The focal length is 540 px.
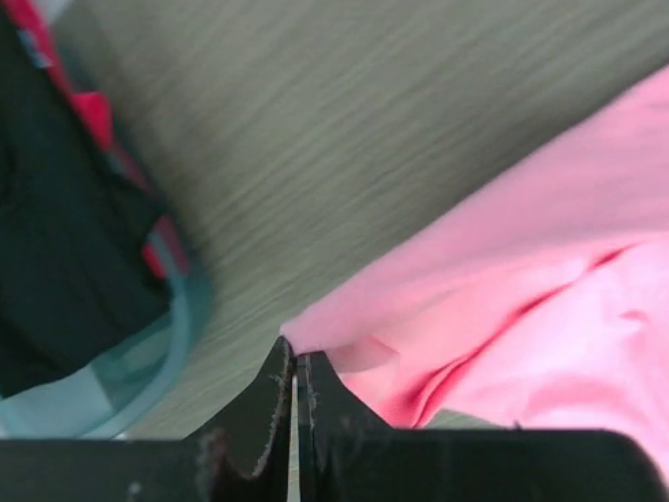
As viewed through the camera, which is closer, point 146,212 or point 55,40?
point 146,212

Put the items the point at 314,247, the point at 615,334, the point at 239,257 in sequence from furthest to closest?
the point at 239,257, the point at 314,247, the point at 615,334

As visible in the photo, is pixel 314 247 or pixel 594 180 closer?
pixel 594 180

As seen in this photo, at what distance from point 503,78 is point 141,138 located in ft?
0.931

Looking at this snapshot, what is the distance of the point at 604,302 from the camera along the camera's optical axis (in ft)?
0.874

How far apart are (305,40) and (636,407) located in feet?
0.985

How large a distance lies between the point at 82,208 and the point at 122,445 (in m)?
0.341

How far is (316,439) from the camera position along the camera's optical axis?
79 millimetres

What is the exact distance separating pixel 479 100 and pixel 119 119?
0.293 metres

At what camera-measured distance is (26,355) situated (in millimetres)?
453

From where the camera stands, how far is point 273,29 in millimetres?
382

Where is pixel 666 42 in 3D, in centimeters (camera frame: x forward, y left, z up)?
(29.1, -17.3, 10.8)

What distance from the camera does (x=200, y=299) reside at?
0.389 meters

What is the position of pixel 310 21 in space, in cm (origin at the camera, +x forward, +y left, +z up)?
(37.1, 1.7, 15.5)

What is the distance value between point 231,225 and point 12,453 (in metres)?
0.390

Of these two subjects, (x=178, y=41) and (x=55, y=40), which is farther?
(x=55, y=40)

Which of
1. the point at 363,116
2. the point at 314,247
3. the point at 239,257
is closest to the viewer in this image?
the point at 363,116

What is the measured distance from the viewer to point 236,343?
42.5 centimetres

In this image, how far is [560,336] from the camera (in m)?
0.271

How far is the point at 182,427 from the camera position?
460 mm

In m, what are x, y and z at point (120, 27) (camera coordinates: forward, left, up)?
(0.438, 0.174, 0.181)

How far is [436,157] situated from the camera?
0.346 metres

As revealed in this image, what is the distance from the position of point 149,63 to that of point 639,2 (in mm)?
337
